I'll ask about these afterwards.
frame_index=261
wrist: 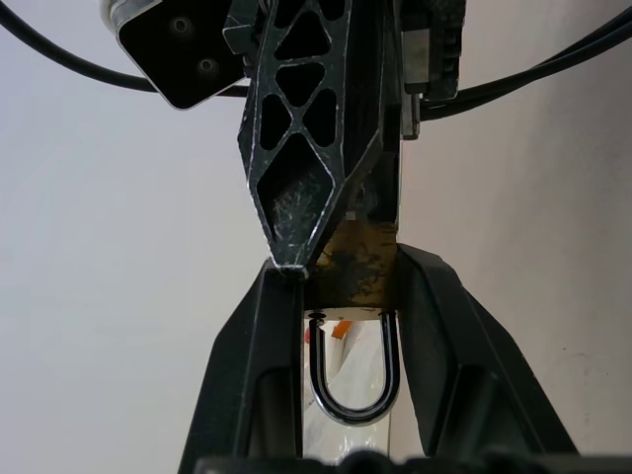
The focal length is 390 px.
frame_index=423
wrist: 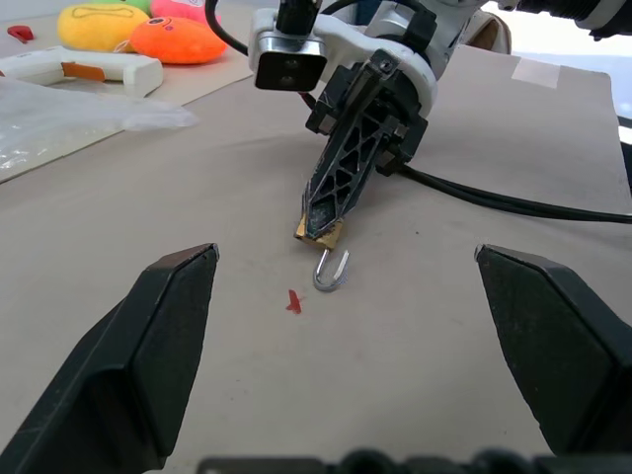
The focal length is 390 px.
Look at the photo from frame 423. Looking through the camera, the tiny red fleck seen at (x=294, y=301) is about 8 inches away.
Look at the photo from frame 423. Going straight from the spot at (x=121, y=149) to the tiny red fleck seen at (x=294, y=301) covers 8 inches.
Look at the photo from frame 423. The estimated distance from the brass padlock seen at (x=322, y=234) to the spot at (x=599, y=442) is 6 inches.
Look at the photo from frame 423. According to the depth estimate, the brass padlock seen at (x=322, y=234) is 9 inches from the camera.
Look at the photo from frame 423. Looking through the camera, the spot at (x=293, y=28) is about 8 inches away.
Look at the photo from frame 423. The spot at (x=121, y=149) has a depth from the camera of 12 inches.
